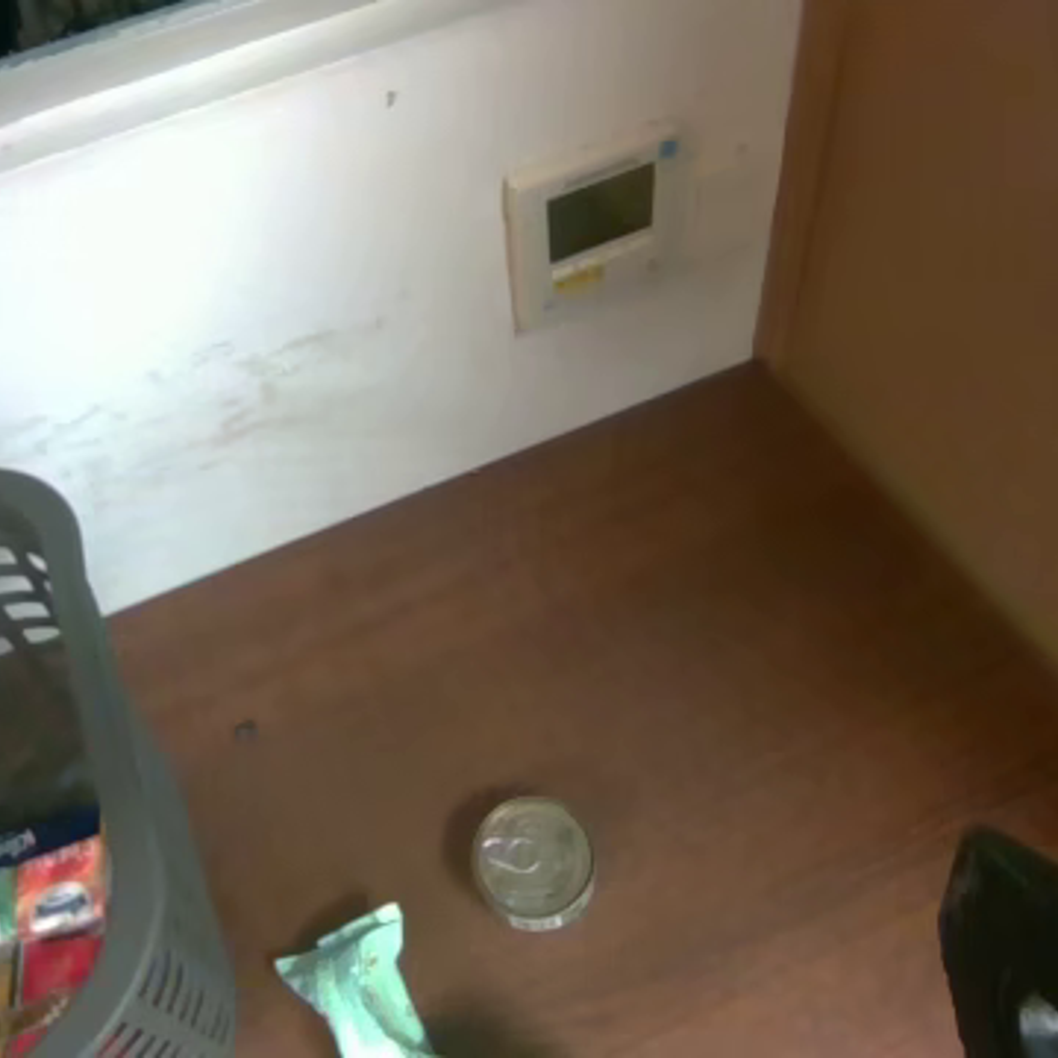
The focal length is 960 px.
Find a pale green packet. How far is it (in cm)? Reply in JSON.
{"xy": [348, 983], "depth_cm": 53.2}
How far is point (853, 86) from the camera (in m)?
0.635
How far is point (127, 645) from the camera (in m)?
0.741
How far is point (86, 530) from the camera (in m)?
0.687
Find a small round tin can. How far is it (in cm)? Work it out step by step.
Pixel: (533, 850)
Edges: (534, 797), (534, 930)
Size in the image = 930 - 797 = 133 px
Real size ≈ 7.7 cm
Distance from the camera = focal length · real size / size in the image = 960 · 7.7 / 133 = 55.6 cm
